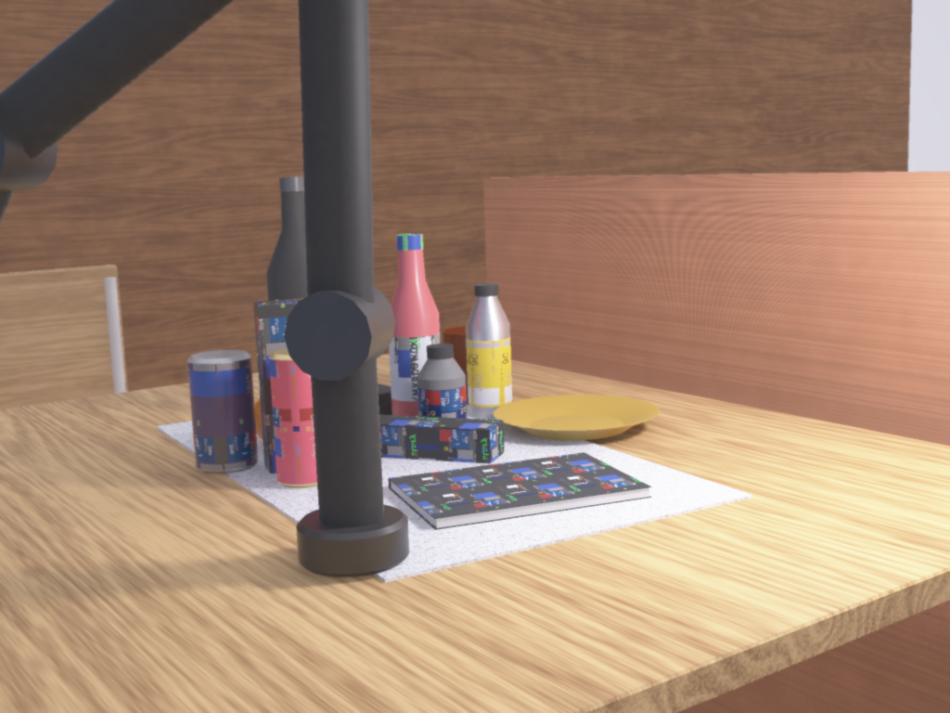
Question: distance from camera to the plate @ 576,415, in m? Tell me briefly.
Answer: Its depth is about 1.41 meters.

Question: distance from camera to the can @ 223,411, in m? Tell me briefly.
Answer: Its depth is about 1.20 meters.

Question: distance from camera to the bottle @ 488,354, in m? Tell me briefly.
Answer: Its depth is about 1.42 meters.

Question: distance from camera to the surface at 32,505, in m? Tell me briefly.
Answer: Its depth is about 1.14 meters.

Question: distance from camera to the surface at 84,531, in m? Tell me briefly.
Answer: Its depth is about 1.05 meters.

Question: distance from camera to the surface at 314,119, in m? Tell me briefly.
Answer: Its depth is about 0.86 meters.

